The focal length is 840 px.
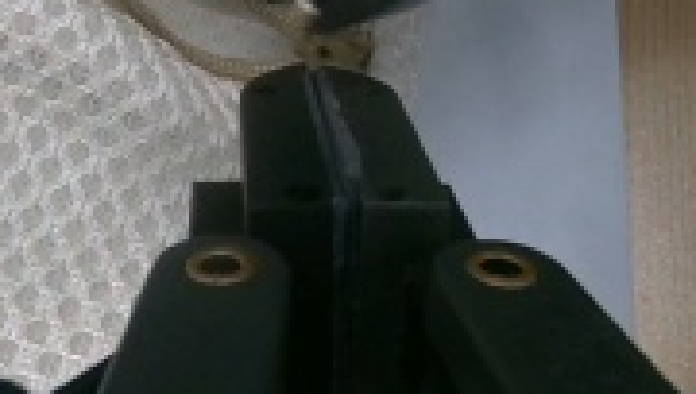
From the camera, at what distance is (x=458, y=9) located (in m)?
0.142

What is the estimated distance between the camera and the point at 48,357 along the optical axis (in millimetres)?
91

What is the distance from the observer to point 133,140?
0.332ft

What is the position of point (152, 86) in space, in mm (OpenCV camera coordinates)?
(-25, -14, 106)

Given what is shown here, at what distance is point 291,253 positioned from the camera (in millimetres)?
63

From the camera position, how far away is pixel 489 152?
0.130 metres

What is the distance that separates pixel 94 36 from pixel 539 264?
73 mm

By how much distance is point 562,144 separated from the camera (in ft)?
0.441

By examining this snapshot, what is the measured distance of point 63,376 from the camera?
0.090 metres

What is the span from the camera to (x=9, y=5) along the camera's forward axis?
4.22 inches

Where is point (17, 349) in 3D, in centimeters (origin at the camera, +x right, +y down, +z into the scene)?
(-3.7, 1.7, 9.1)

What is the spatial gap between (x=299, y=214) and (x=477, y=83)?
7.9 cm

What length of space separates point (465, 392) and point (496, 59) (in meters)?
0.092

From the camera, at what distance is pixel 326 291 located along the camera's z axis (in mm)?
65

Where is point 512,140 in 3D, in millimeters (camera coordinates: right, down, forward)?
(25, -9, 132)
